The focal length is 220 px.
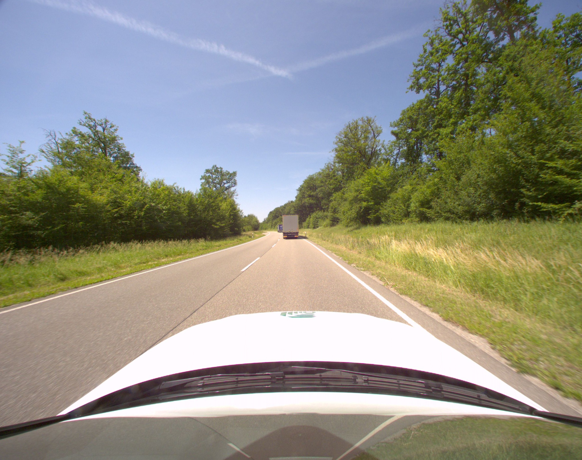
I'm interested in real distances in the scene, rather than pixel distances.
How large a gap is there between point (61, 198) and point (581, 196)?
24424 millimetres

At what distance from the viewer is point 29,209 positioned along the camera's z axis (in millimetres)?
13482

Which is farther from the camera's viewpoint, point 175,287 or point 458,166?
point 458,166

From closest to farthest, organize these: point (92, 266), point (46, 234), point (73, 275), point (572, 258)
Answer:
1. point (572, 258)
2. point (73, 275)
3. point (92, 266)
4. point (46, 234)

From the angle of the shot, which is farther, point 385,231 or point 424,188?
point 385,231

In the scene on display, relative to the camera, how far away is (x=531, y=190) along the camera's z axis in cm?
808

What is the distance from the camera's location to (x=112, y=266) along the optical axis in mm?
9998

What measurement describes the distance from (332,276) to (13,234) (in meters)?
16.9

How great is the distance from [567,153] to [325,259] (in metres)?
9.91

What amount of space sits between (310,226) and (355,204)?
51.0 m

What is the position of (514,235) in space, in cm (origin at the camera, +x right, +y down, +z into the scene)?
(727, 24, 721)

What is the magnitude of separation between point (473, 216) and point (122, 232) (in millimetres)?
23928

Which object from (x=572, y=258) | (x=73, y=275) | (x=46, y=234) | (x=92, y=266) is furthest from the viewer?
(x=46, y=234)

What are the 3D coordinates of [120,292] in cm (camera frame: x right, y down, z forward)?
(-454, 163, 568)

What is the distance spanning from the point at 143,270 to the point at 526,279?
11.8 m

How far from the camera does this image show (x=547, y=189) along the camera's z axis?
7835 mm

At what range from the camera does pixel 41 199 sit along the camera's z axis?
1215 centimetres

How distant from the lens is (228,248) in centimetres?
1933

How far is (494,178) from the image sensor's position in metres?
9.71

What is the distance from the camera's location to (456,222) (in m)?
12.5

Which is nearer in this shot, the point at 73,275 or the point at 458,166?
the point at 73,275

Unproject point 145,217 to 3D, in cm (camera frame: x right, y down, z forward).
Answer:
(-1315, -99, 1915)

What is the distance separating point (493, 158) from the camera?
8.81 metres
